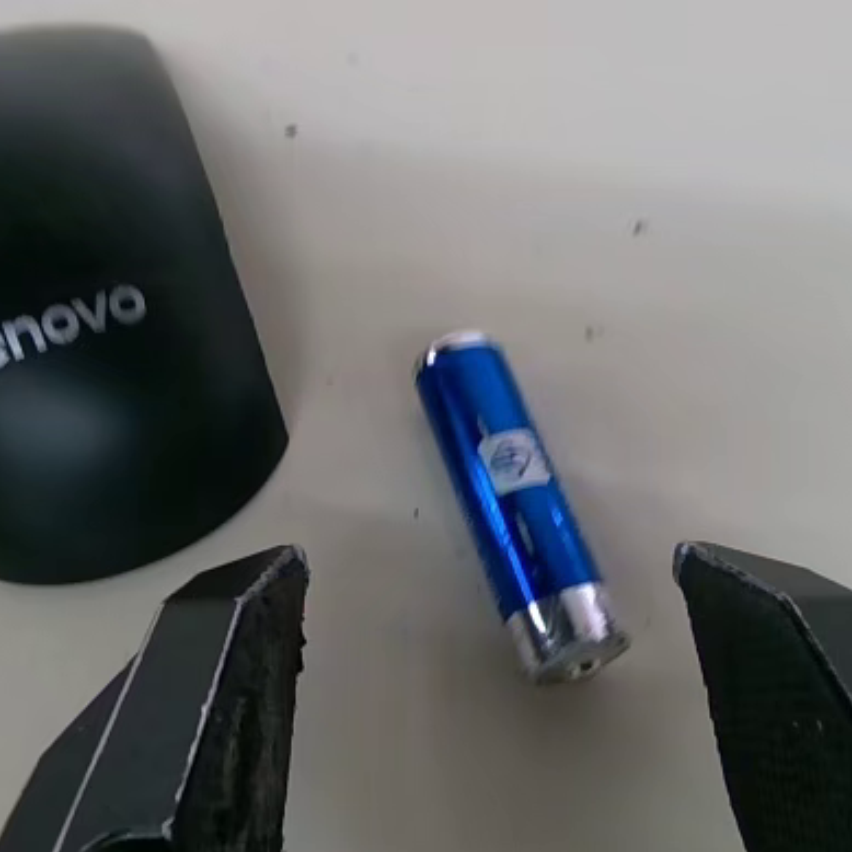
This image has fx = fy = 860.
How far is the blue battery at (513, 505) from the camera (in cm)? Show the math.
Real size: about 5.1 cm
Opposite edges: (446, 339), (583, 676)
Size in pixels = sqrt((583 - 446)^2 + (676 - 339)^2) = 364 px
Depth = focal length * real size / size in pixels = 860 * 5.1 / 364 = 12.0 cm
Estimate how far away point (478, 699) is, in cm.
10.6
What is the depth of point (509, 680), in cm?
10.7
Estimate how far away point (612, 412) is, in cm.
12.4
